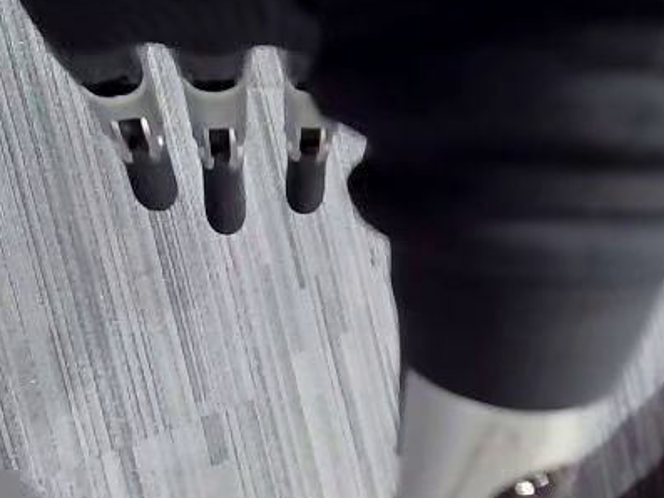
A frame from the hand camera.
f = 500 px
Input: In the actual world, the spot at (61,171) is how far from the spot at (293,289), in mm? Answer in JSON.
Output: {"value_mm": 382}
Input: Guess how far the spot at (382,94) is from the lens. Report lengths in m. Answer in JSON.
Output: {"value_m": 0.061}
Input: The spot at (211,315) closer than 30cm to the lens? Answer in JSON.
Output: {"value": false}
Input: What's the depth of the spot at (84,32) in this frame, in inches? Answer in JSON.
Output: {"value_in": 3.3}
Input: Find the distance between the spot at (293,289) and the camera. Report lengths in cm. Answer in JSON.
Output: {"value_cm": 81.7}
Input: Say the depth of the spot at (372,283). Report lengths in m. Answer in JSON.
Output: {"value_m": 0.940}
